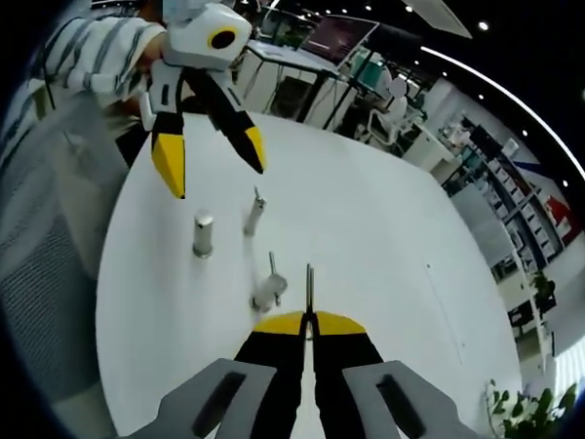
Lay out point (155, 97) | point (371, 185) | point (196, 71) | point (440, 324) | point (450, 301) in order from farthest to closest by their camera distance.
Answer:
1. point (371, 185)
2. point (450, 301)
3. point (440, 324)
4. point (196, 71)
5. point (155, 97)

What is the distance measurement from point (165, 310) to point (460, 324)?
0.57m

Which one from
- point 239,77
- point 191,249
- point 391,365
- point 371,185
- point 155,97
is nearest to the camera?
point 391,365

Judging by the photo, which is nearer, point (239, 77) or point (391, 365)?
point (391, 365)

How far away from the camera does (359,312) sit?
25.9cm

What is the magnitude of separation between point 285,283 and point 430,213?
616mm

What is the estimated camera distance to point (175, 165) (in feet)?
0.41

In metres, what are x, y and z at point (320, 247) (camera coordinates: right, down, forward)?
(0.042, 0.042, 0.310)

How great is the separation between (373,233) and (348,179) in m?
0.15

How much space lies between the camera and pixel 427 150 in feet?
8.86

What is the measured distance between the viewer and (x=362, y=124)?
2147 millimetres

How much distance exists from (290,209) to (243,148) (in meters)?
0.16

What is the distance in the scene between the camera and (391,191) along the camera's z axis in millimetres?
532

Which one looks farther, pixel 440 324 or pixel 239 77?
pixel 239 77

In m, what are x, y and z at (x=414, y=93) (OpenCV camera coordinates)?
(3.389, -3.608, 4.278)

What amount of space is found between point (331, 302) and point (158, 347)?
218 mm

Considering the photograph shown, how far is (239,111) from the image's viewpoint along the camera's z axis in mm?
191

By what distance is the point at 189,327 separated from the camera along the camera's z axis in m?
0.17

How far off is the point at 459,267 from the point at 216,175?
2.209 feet

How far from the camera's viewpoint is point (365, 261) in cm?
32.6

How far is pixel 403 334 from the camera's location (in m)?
0.26

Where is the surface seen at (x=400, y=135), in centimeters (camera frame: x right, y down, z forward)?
(189.1, -151.3, 309.8)

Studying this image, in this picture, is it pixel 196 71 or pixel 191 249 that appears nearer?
pixel 196 71
